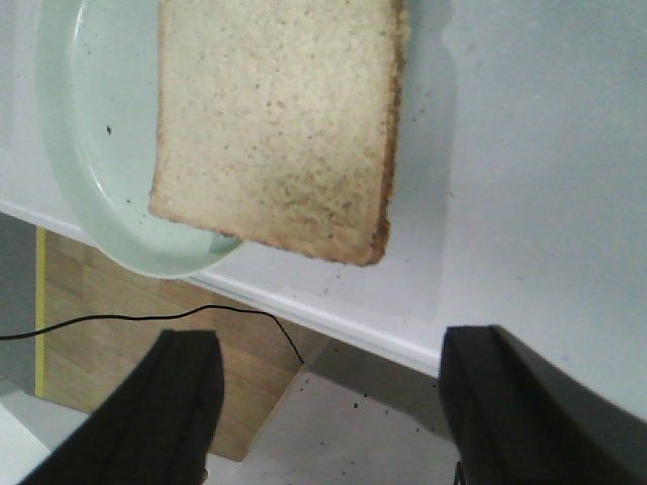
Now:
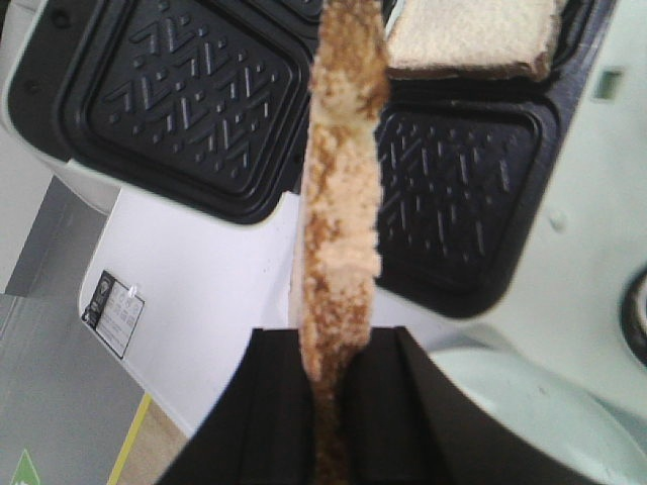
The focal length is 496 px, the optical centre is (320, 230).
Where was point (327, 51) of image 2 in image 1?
moved
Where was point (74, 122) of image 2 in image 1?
out of view
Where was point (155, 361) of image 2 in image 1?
out of view
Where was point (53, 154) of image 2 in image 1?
out of view
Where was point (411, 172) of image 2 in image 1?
out of view
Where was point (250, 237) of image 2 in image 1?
out of view
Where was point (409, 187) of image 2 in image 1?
out of view
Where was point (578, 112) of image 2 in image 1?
out of view
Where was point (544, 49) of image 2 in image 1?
out of view
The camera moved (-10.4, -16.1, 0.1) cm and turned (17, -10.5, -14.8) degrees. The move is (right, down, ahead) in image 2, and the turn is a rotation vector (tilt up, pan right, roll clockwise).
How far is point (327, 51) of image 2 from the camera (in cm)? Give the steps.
Same point in image 1: it moved, so can't triangulate
Depth ≈ 9.2 cm
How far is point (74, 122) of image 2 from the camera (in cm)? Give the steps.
Same point in image 1: out of view, so can't triangulate
Depth ≈ 25.9 cm
